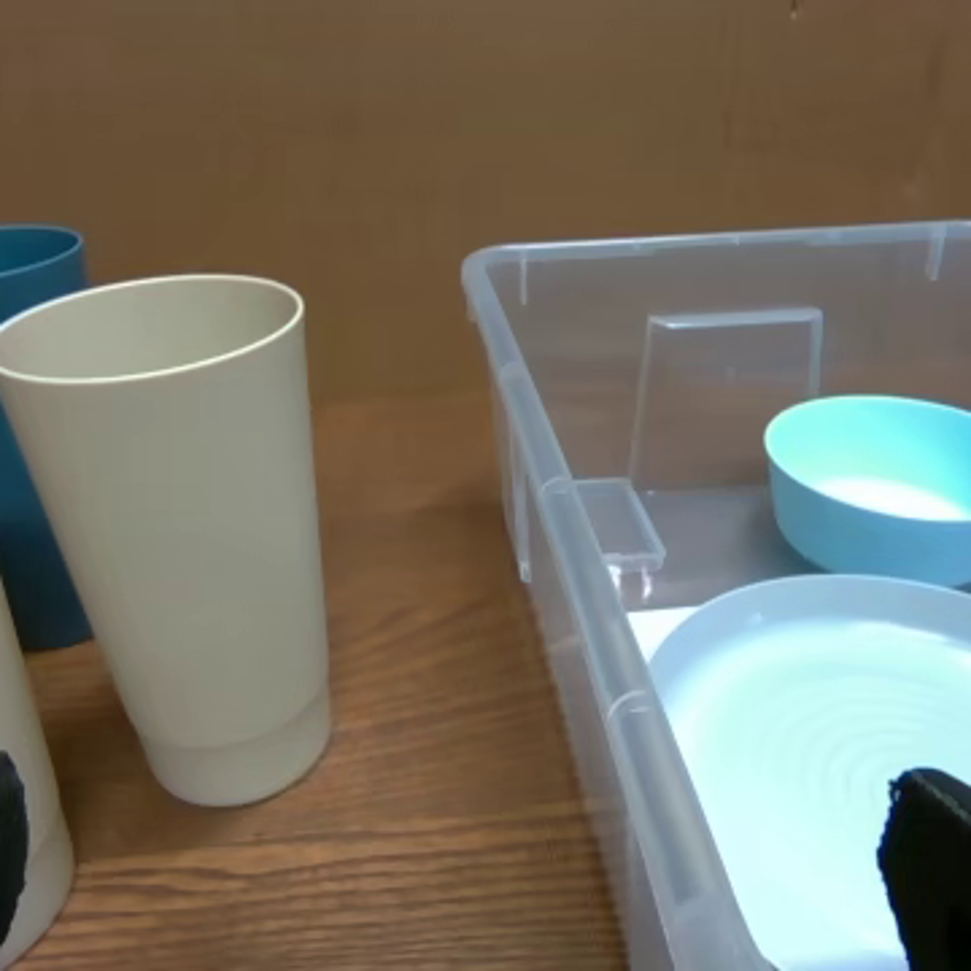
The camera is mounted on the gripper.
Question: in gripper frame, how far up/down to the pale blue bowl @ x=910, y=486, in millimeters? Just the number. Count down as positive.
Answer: 120

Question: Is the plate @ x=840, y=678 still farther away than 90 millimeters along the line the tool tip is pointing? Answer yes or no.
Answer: yes

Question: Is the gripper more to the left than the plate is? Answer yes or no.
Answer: yes

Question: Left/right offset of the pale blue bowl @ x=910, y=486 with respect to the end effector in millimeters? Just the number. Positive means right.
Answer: 224

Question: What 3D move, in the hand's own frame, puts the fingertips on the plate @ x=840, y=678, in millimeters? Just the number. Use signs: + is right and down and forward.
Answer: [140, 134, 190]

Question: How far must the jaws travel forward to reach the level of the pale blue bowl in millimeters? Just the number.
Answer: 324

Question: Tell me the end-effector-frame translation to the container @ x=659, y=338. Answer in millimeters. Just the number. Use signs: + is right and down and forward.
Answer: [99, 55, 362]

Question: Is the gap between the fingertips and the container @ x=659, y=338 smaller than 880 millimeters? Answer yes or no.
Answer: yes

